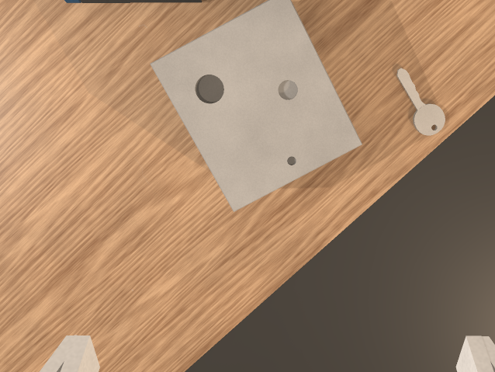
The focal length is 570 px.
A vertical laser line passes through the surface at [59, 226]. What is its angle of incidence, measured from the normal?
Approx. 0°.

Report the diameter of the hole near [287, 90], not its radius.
Approx. 0.01 metres.

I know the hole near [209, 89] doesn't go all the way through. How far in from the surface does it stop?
Approx. 0.02 metres.

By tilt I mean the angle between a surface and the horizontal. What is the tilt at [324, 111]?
Approx. 0°.

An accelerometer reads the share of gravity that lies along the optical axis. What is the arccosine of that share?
Approx. 12°.

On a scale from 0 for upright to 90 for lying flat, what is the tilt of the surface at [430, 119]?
Approx. 90°.

